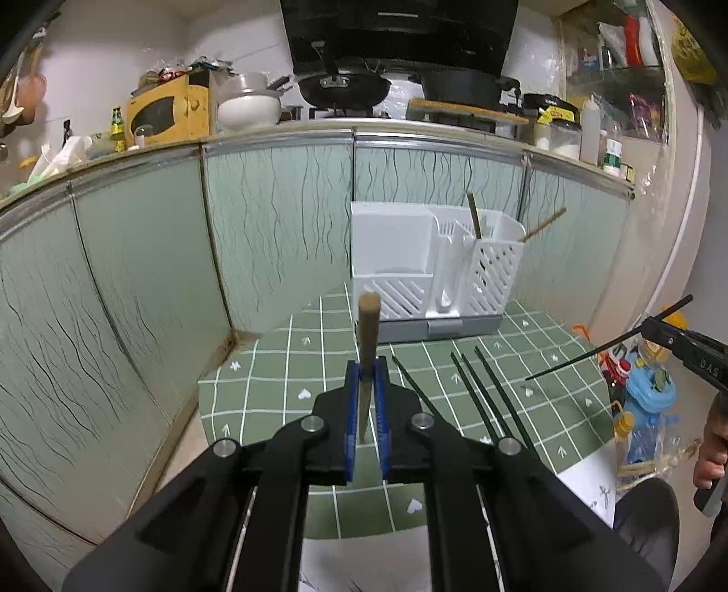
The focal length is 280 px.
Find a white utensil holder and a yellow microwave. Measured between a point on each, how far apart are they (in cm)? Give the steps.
White utensil holder: pixel (443, 282), depth ≈ 37.0 cm
Yellow microwave: pixel (180, 109), depth ≈ 67.3 cm
Gap in the image plane ≈ 102.4 cm
Depth gap = 67.3 - 37.0 = 30.3 cm
Distance = √(gap in the image plane² + depth gap²) = √(102.4² + 30.3²) = 106.8 cm
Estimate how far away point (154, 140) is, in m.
0.712
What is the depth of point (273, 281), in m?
0.842
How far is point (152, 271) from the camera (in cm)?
53.6
